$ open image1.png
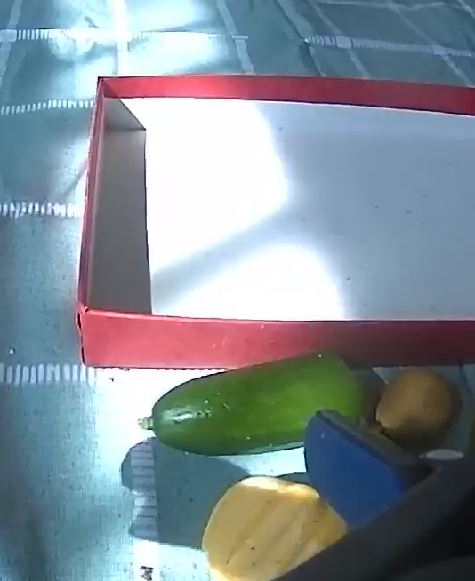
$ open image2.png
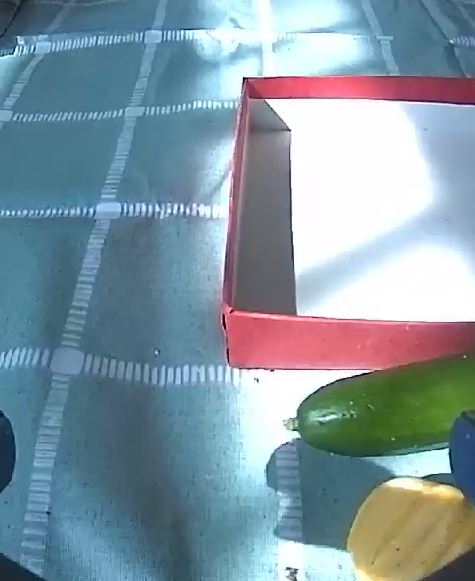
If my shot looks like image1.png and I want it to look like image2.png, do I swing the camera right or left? left
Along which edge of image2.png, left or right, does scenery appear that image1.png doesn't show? left
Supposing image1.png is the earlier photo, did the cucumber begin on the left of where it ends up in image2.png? yes
